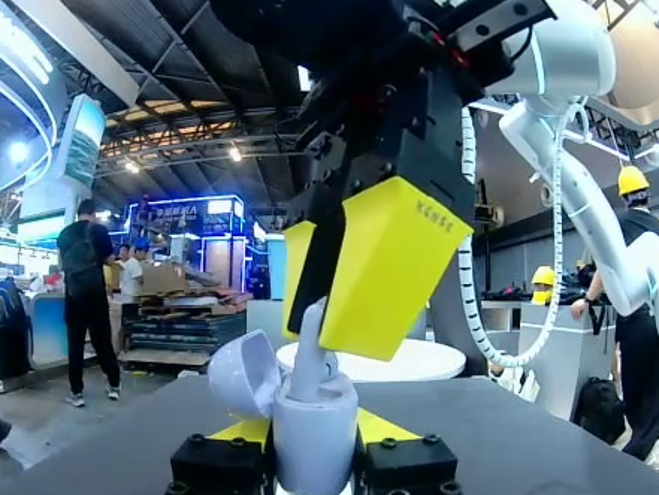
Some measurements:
Which sits in front relative to the camera, point (363, 395) or the earbud case seen at (317, 420)?
Answer: The earbud case seen at (317, 420) is closest.
What's the spatial distance between the earbud case seen at (317, 420) and point (65, 412)?
Answer: I'd say 2.44 m.
Kindly provide the distance between point (465, 395) and point (247, 150).
Answer: 6.27 m
